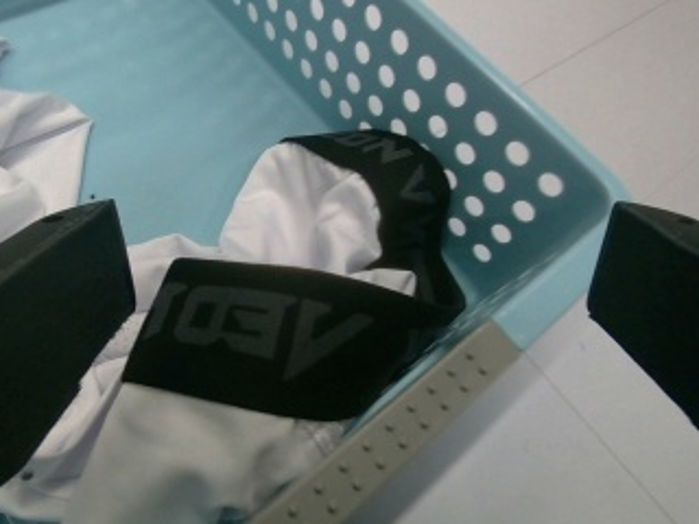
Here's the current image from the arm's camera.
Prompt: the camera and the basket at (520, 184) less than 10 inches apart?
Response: yes

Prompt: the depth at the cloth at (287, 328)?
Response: The distance from the camera to the cloth at (287, 328) is 4 inches.

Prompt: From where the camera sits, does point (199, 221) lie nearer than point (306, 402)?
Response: no

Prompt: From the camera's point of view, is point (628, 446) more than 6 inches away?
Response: yes

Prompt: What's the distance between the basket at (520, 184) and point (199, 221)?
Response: The 3D distance between the basket at (520, 184) and point (199, 221) comes to 5 inches.

